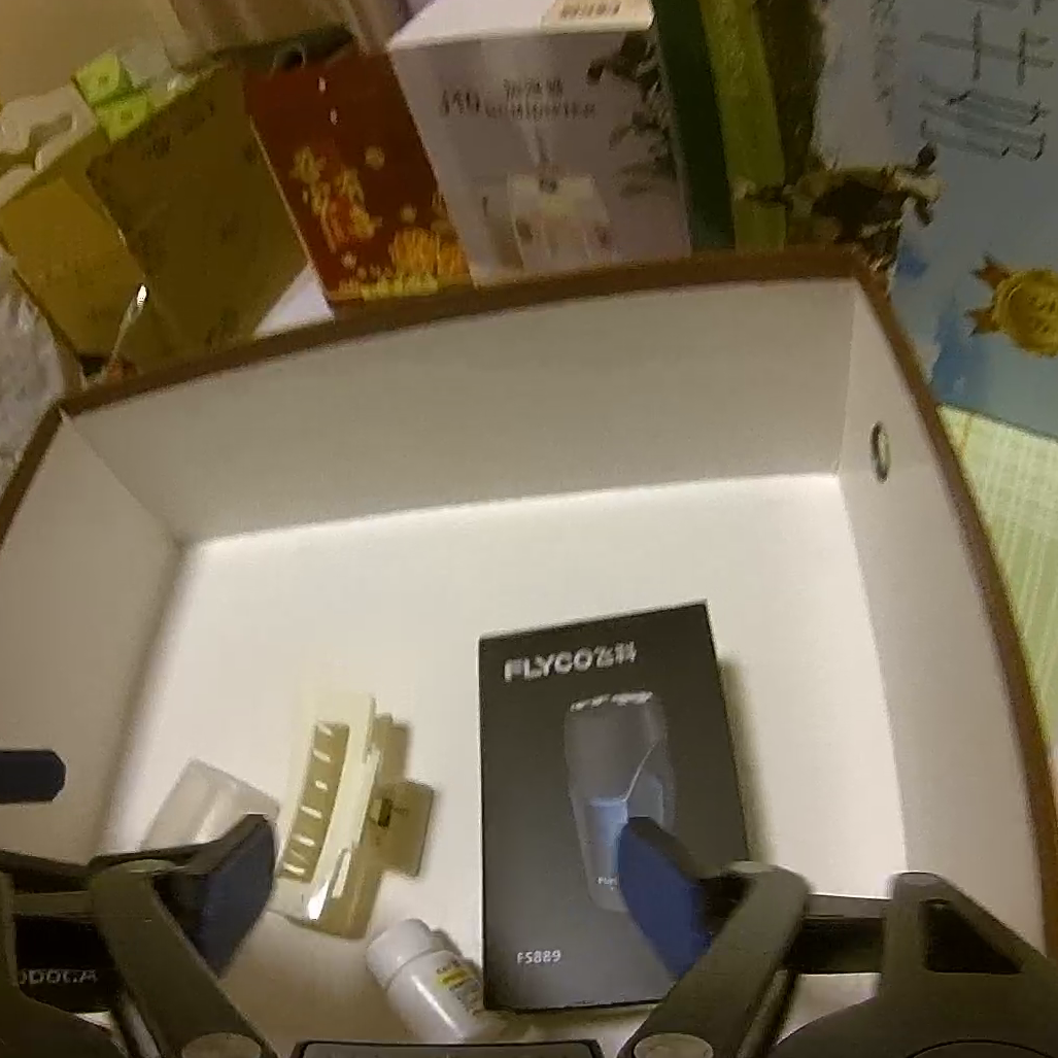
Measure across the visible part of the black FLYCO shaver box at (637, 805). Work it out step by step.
Real size ≈ 7.8 cm
Endpoints: (482, 810), (741, 803)
Apparent size = √((741 − 482)² + (810 − 803)²) = 259 px
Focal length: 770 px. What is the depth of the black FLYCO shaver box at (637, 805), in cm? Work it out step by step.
Depth = focal length × real size / apparent size = 770 × 7.8 / 259 = 23.2 cm
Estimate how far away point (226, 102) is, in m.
0.938
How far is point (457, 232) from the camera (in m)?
0.376
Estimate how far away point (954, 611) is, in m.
0.173
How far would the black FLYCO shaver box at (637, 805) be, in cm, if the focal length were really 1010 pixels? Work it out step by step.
Depth = focal length × real size / apparent size = 1010 × 7.8 / 259 = 30.4 cm
